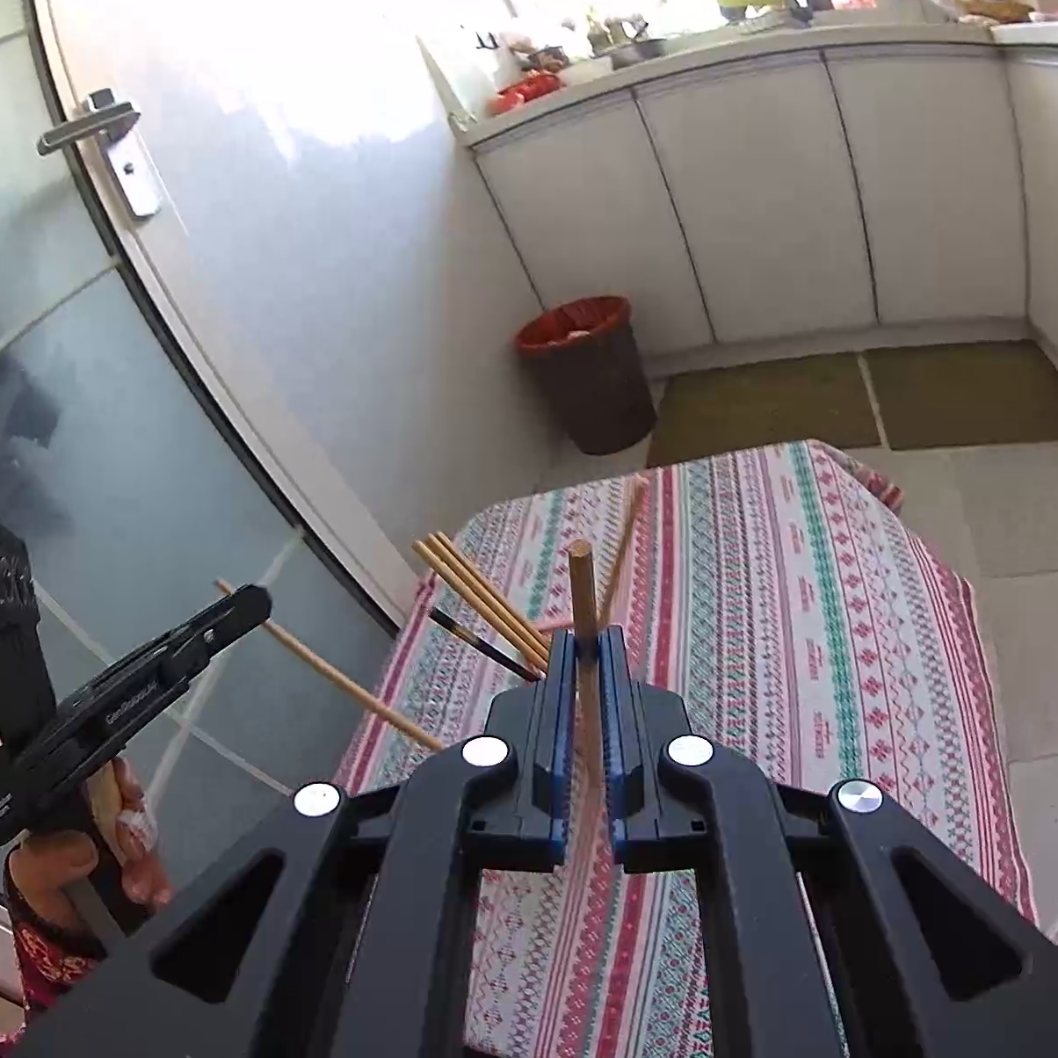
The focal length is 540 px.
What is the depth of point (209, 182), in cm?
48.5
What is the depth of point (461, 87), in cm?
95.8
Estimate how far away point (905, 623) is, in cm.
41.4
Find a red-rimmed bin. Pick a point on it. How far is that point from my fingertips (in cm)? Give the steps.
Where the fingertips would meet: pixel (592, 663), depth ≈ 12.9 cm
Red-rimmed bin: pixel (579, 347), depth ≈ 105.3 cm
Forward = object depth - fingertip depth = 105.3 - 12.9 = 92.4 cm
Right of the fingertips ≈ -1.8 cm
Down from the fingertips ≈ -37.0 cm
Straight-line distance = √(forward² + right² + down²) = √(92.4² + (-1.8)² + (-37.0)²) = 99.5 cm
